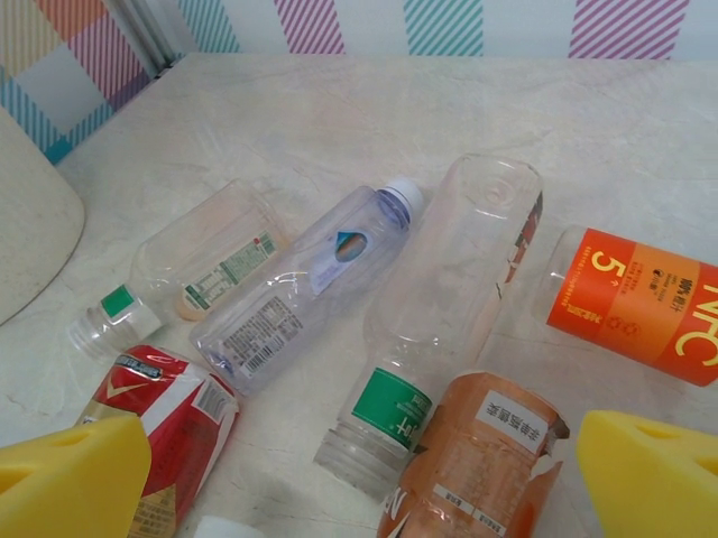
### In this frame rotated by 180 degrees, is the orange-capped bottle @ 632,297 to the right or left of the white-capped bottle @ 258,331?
Left

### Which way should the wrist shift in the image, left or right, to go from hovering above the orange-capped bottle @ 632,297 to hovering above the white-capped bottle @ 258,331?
Left

